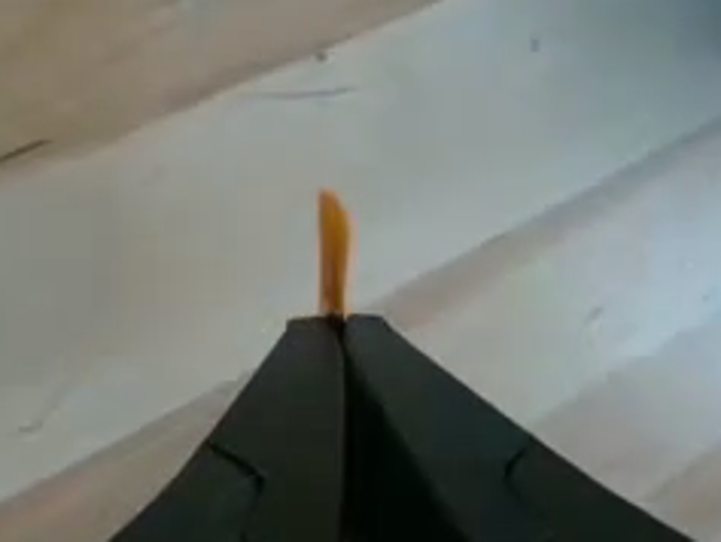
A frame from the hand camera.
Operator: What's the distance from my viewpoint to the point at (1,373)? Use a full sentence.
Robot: Looking through the camera, the point at (1,373) is about 123 millimeters away.
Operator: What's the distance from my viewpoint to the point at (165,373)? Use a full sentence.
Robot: Looking through the camera, the point at (165,373) is about 139 millimeters away.
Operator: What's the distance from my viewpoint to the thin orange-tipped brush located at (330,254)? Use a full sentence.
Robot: Looking through the camera, the thin orange-tipped brush located at (330,254) is about 146 millimeters away.
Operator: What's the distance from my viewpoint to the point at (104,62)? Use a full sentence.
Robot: Looking through the camera, the point at (104,62) is about 112 millimeters away.
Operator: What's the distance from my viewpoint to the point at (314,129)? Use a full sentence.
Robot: Looking through the camera, the point at (314,129) is about 134 millimeters away.
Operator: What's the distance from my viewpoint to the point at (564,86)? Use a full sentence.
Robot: Looking through the camera, the point at (564,86) is about 158 millimeters away.
